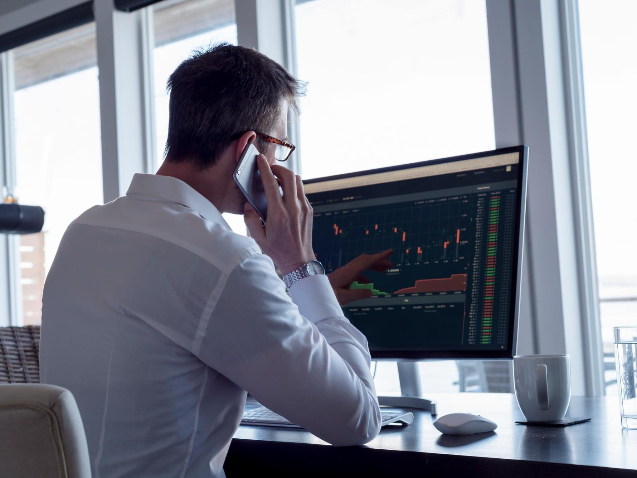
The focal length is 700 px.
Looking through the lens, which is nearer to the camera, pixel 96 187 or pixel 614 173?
pixel 614 173

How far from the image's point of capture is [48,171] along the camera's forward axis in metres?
3.88

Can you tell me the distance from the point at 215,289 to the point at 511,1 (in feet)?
5.43

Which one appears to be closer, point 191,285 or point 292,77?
point 191,285

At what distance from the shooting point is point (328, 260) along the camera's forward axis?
5.33 ft

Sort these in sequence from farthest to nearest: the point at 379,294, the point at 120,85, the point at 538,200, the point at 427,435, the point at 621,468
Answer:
the point at 120,85 → the point at 538,200 → the point at 379,294 → the point at 427,435 → the point at 621,468

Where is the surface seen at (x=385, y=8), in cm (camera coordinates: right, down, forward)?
(26, -89, 273)

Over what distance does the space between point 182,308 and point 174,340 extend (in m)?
0.05

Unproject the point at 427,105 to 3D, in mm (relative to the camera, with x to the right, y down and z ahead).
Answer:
(395, -484, 2561)

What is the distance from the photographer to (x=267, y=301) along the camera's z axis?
0.93 meters

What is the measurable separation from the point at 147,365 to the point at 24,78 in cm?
366

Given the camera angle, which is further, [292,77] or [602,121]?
[602,121]

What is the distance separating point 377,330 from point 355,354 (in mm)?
428

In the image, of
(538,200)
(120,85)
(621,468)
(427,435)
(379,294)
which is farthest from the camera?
(120,85)

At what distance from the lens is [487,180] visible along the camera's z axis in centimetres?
144

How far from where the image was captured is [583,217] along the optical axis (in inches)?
85.1

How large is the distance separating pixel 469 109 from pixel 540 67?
36cm

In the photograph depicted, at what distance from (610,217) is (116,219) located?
5.34 feet

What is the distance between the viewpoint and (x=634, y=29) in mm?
2154

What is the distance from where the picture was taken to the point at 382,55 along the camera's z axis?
273 centimetres

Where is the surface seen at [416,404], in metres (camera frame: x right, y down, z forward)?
(0.20, 0.34, 1.44)

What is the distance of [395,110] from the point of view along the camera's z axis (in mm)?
2657

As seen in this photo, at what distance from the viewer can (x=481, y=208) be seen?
1428 millimetres
